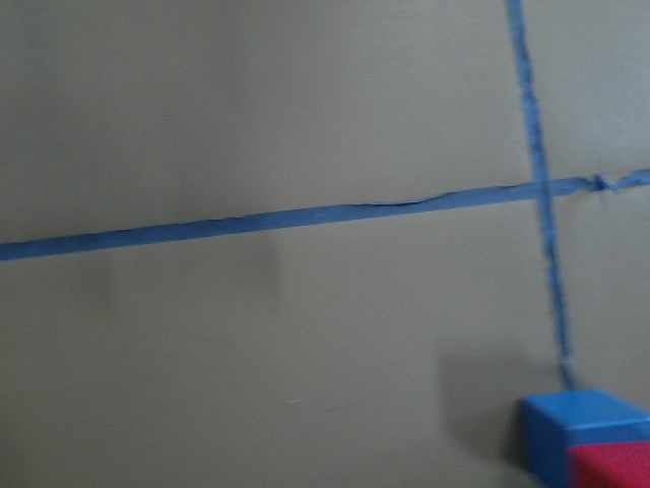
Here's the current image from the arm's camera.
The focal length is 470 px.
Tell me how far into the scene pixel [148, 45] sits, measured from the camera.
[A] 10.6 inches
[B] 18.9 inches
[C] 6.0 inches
A
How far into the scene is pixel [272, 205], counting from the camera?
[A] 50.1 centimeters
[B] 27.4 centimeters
B
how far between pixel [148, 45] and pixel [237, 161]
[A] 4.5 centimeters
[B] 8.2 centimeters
B
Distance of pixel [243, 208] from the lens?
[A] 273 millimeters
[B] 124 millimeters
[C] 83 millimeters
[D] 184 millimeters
A
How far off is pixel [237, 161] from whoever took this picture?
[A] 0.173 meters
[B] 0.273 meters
B
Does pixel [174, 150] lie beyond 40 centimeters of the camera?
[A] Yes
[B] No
B
